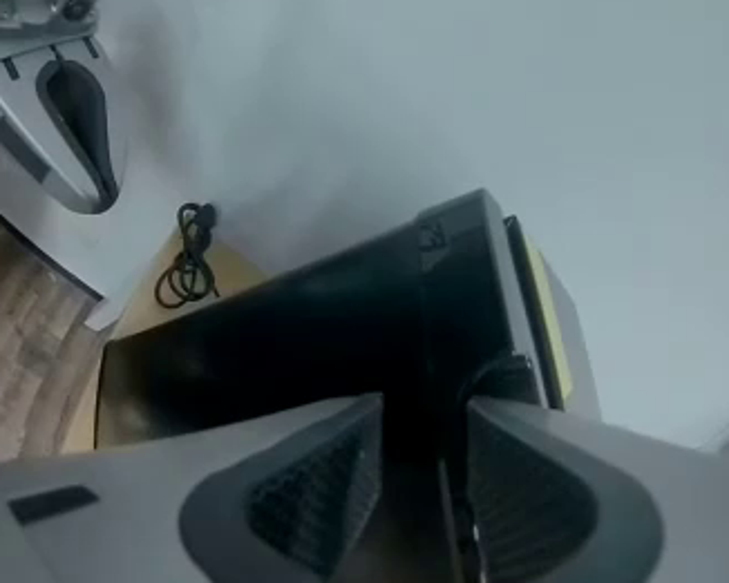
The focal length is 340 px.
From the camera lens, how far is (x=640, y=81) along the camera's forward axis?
0.257m

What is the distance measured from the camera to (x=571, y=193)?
0.409m

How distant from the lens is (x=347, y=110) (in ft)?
1.227

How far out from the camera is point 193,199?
21.74 inches

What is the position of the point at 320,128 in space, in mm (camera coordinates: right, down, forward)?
(-61, -206, 401)

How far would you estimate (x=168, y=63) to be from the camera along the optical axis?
35.2cm

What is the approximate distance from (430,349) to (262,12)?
1.262 ft

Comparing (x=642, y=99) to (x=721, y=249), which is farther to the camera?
(x=721, y=249)

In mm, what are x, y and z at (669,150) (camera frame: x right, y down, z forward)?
(409, -178, 314)

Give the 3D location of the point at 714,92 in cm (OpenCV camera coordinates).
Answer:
(42.5, -23.0, 23.0)

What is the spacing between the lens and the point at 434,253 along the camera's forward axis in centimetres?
12.6

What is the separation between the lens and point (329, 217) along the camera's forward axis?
1.744ft

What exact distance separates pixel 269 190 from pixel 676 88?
1.913 feet

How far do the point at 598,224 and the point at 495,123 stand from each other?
0.837 ft

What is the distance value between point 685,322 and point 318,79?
3.255 ft

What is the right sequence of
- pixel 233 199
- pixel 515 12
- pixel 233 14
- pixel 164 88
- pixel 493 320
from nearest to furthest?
pixel 493 320 → pixel 515 12 → pixel 233 14 → pixel 164 88 → pixel 233 199

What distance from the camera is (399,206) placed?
488mm

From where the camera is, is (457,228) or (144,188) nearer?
(457,228)

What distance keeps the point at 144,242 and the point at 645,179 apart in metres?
0.943

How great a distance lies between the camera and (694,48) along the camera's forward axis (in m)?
0.202

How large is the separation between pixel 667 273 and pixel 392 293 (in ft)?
2.270

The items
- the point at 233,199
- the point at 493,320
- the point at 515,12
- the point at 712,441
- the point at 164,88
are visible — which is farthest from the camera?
the point at 712,441

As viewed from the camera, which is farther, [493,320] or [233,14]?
[233,14]
